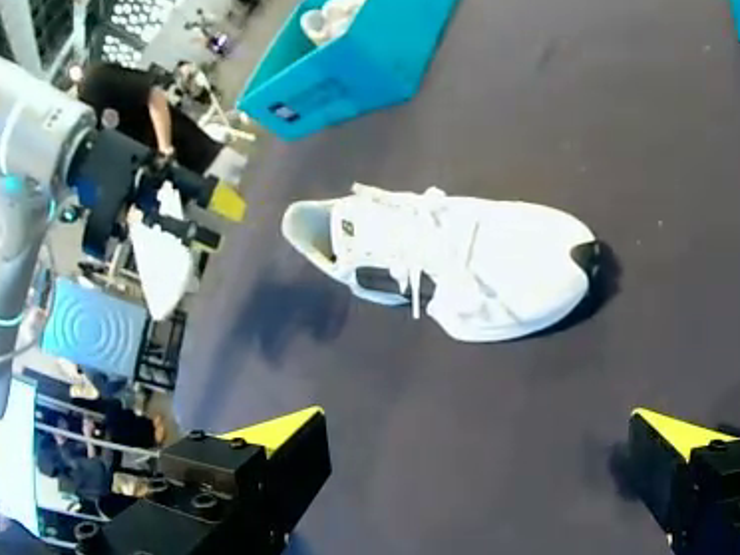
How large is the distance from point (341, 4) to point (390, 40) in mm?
223

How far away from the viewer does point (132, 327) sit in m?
2.950

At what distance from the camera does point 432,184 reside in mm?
443

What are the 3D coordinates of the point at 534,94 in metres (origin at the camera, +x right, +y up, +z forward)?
(0.161, 0.191, 0.377)

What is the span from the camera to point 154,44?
559.2 centimetres

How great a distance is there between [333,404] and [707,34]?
1.785 ft

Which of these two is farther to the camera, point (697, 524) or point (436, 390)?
point (436, 390)

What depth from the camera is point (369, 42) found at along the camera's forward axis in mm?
479

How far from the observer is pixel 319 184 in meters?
0.645

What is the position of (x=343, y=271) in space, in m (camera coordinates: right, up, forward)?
(-0.024, 0.005, 0.366)

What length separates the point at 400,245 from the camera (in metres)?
0.317

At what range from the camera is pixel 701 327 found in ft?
0.672

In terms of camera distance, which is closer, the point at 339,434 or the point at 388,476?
the point at 388,476

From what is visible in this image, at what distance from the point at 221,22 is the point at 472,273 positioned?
300.87 inches

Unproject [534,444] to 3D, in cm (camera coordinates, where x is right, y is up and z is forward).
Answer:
(11.4, -12.5, 27.2)

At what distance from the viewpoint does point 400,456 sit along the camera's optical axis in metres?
0.361

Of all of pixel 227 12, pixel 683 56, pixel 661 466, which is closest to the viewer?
pixel 661 466

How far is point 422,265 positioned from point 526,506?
0.650ft

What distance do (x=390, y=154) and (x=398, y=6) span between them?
0.714ft

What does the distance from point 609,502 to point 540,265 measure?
0.171m

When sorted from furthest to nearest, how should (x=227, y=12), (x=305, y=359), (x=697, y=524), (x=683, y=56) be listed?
(x=227, y=12), (x=305, y=359), (x=683, y=56), (x=697, y=524)

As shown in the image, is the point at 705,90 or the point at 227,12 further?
the point at 227,12

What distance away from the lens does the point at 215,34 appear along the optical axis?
6.006 m
